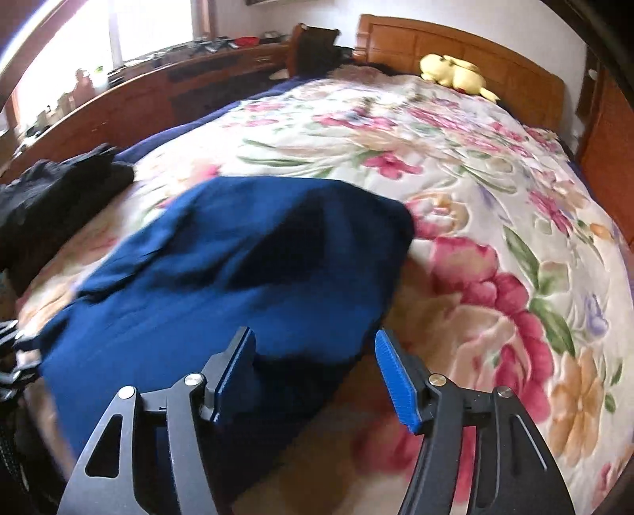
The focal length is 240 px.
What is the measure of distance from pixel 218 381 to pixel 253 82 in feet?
5.360

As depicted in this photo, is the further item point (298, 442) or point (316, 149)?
point (316, 149)

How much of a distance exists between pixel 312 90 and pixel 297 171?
75.7 centimetres

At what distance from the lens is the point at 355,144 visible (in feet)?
1.488

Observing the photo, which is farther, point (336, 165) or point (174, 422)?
point (336, 165)

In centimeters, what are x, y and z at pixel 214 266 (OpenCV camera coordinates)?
(-7.6, -0.3, 17.0)

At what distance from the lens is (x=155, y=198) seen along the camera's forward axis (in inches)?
13.40

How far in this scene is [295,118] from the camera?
1.942 ft

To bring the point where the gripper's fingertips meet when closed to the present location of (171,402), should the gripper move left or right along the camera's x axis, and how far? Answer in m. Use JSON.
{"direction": "left", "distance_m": 0.045}

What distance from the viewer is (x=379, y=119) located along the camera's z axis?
0.585 m

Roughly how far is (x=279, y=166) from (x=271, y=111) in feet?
1.448

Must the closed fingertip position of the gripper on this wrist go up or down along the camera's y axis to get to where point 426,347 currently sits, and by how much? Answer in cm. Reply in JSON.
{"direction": "down", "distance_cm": 2.6}

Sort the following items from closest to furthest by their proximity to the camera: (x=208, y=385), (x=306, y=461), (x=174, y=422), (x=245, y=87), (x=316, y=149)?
(x=174, y=422) → (x=208, y=385) → (x=306, y=461) → (x=316, y=149) → (x=245, y=87)

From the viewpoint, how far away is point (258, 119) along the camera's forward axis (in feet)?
1.996

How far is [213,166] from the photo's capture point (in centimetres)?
39.9

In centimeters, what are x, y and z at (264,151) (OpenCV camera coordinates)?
(-10.2, -23.3, 43.2)

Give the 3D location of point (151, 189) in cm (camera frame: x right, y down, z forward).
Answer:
(-31.1, -15.1, 36.4)

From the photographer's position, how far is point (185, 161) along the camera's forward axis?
0.431 m

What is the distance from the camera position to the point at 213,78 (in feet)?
2.991

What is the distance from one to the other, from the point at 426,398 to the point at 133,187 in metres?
0.560

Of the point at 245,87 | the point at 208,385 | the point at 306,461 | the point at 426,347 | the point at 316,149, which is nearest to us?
the point at 208,385

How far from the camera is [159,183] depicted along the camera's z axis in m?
0.376

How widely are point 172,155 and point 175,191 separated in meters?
0.212

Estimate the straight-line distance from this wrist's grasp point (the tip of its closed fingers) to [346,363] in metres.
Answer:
0.024

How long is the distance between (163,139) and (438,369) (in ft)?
2.604

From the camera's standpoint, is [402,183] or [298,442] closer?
[298,442]

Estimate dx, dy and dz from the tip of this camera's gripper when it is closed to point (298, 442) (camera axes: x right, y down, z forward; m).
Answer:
(-0.013, 0.077, 0.002)
